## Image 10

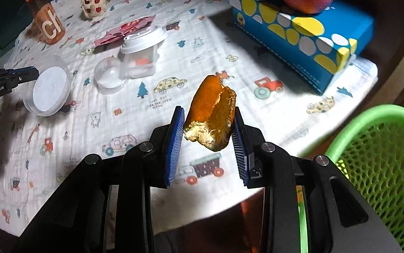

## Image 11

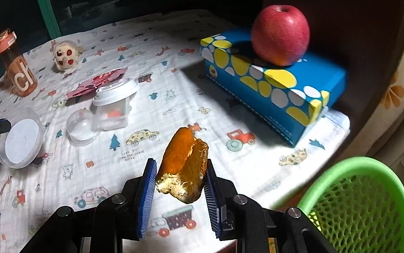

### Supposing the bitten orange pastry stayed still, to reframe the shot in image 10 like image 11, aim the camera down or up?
Up.

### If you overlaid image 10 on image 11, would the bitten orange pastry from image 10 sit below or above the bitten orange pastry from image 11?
Above.

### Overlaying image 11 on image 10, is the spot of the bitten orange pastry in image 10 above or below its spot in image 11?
Above.

